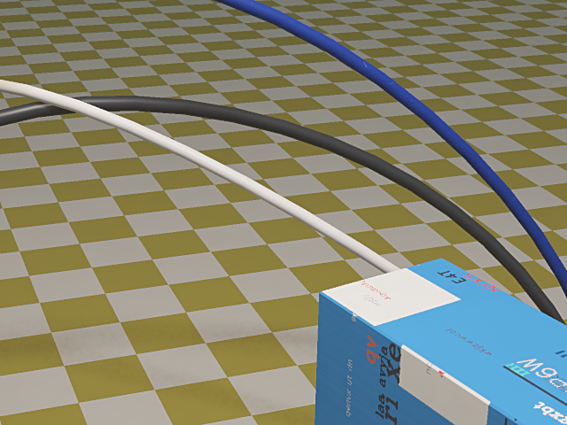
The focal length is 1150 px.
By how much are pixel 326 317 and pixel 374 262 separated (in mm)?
110

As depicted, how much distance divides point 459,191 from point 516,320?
2.224ft

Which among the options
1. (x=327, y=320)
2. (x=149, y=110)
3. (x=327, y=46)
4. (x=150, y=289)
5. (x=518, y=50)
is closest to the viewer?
(x=327, y=320)

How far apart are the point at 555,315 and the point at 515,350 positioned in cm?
25.3

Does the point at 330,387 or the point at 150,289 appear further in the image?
the point at 150,289

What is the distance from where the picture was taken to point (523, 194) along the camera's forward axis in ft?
3.596

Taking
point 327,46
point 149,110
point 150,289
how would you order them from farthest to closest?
point 150,289, point 149,110, point 327,46

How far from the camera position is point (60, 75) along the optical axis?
145.5cm

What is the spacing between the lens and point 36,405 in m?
0.732

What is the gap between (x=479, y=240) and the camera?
64.5 centimetres

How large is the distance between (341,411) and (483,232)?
221mm

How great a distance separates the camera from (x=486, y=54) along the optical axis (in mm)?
1599

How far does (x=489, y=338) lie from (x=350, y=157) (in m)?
0.220

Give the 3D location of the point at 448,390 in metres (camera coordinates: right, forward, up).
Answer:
(0.056, 0.392, -0.061)

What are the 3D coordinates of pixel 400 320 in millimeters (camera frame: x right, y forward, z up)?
(44, 427, -40)

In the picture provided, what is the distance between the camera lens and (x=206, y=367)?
0.779 metres

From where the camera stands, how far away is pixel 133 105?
574 millimetres

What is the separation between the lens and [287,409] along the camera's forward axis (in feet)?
2.402

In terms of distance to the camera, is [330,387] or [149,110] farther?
[149,110]

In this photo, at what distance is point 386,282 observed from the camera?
1.502 ft

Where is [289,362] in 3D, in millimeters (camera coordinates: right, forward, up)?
(4, 788, -103)

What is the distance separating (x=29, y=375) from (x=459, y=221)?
313 mm
